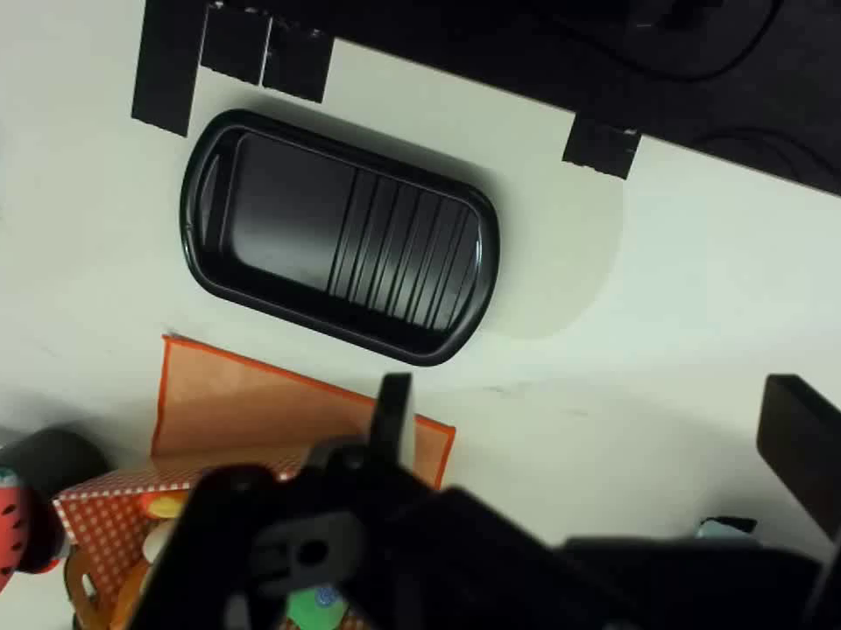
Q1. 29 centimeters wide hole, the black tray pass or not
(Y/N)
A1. Y

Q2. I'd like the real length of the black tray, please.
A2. 25.6 centimeters

